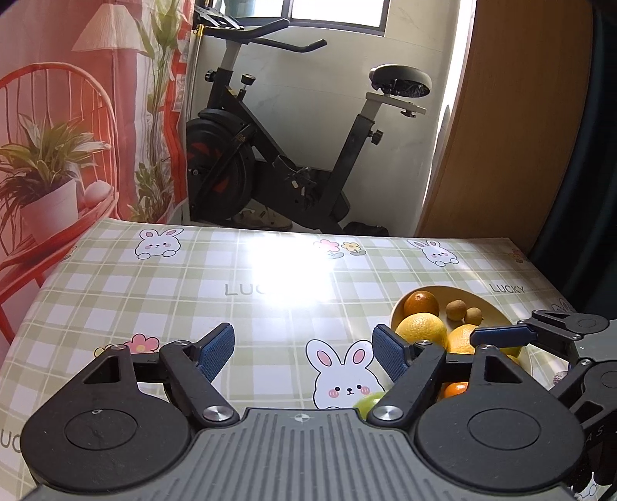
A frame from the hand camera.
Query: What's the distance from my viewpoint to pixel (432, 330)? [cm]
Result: 24.0 centimetres
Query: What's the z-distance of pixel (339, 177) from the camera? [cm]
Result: 98.8 centimetres
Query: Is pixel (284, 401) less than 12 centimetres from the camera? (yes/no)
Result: No
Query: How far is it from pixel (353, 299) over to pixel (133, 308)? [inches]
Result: 10.4 inches
